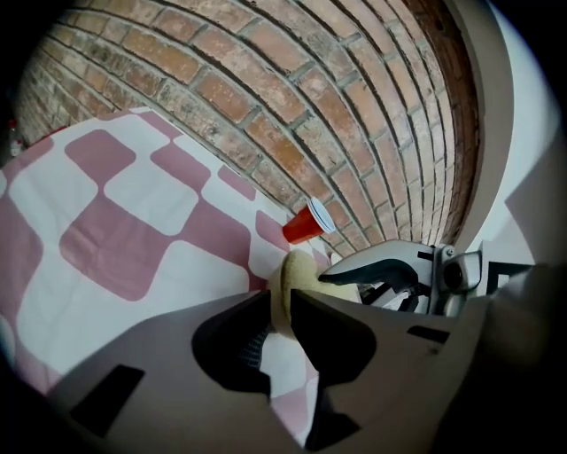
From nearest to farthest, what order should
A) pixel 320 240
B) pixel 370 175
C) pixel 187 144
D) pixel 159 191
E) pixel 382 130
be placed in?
1. pixel 159 191
2. pixel 187 144
3. pixel 382 130
4. pixel 370 175
5. pixel 320 240

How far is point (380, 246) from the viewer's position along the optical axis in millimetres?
116

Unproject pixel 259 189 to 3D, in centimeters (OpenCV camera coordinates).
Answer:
(-5.5, -8.3, 29.4)

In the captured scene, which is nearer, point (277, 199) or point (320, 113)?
point (320, 113)

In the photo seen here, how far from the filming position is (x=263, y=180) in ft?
0.921

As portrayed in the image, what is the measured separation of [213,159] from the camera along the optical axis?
0.222 m

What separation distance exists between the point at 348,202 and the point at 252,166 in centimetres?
25.7

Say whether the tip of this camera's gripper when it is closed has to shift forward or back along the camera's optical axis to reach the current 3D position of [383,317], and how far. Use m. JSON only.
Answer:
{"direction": "back", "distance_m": 0.065}

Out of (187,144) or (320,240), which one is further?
(320,240)

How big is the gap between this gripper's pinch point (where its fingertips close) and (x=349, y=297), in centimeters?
8.6

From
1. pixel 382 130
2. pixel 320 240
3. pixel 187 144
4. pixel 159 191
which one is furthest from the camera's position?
pixel 320 240

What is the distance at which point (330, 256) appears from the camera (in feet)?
1.322

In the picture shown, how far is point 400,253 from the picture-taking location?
0.334 ft

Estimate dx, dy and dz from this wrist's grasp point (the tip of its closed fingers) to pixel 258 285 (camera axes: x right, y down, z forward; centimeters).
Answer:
(-3.9, 2.0, 4.6)

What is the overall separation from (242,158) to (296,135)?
0.113m

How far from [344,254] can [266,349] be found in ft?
1.571

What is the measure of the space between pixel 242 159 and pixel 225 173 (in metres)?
0.047

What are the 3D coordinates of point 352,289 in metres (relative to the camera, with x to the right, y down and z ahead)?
(0.086, 0.079, 0.148)

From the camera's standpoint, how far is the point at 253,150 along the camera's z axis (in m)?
0.235

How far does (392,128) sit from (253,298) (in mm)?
379

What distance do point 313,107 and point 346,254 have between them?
1.673 ft

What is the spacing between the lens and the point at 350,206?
13.50 inches

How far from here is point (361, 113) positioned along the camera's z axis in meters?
0.188

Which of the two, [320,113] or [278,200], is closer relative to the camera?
[320,113]

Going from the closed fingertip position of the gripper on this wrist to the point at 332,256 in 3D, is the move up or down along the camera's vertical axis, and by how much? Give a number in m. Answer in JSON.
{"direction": "down", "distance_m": 0.044}

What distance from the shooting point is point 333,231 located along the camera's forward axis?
0.412 m

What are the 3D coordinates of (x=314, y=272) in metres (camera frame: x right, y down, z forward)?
(0.033, 0.050, 0.138)
